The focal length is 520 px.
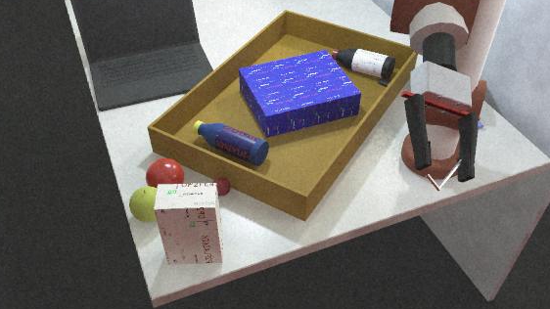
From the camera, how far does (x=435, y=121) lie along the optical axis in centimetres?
105.2

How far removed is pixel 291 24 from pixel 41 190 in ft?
3.711

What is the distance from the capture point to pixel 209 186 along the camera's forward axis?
89.8 centimetres

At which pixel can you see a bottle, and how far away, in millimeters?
(366, 62), 1367 millimeters

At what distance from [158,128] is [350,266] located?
0.844 m

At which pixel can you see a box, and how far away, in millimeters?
[298, 93], 1243 millimeters

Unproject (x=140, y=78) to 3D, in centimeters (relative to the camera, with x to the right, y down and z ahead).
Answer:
(-35.5, -19.9, 138.4)

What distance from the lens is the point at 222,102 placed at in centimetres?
132.6

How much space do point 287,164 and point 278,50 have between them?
46.2 cm

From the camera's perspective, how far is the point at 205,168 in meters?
1.124

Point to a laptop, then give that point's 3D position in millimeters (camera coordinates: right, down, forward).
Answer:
(140,39), at (-373, -317, 1457)

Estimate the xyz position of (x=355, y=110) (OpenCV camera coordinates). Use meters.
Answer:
(0.195, -0.105, 1.276)

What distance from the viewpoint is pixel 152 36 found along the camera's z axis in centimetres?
146.4

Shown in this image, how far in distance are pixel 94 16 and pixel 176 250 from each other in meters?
0.768

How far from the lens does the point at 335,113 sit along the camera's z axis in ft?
4.122

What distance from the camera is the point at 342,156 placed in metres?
1.107

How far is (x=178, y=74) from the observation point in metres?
1.398
